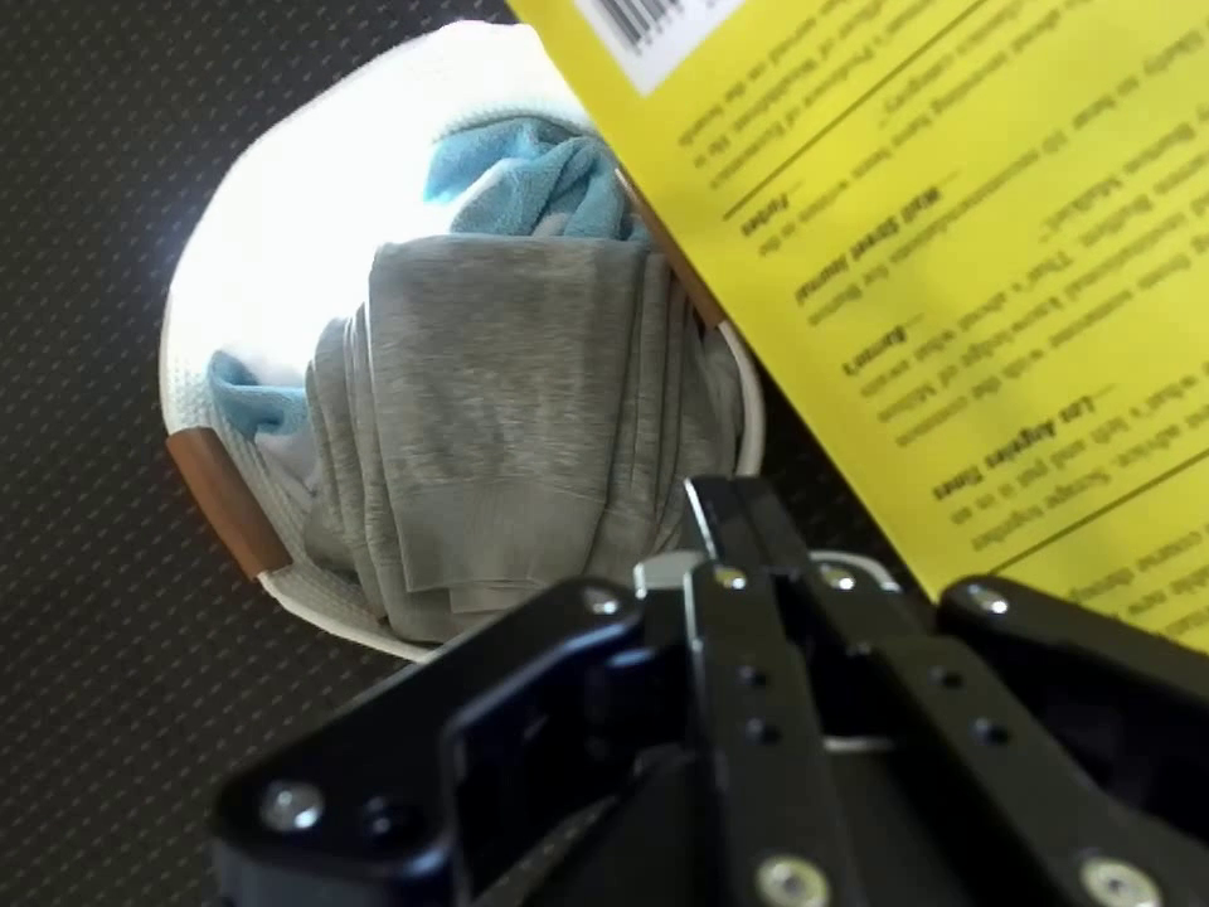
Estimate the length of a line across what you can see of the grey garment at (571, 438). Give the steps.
Real size ≈ 27.1 cm
Edges: (318, 437), (735, 440)
Size in the image = √((735 - 318)² + (440 - 437)²) = 417 px
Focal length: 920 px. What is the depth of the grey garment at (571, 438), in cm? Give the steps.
Depth = focal length × real size / size in the image = 920 × 27.1 / 417 = 59.8 cm
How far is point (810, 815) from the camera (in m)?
0.075
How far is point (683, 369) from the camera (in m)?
0.568
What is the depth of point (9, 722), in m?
1.063
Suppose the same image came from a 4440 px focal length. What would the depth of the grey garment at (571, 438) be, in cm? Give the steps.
Depth = focal length × real size / size in the image = 4440 × 27.1 / 417 = 288.5 cm
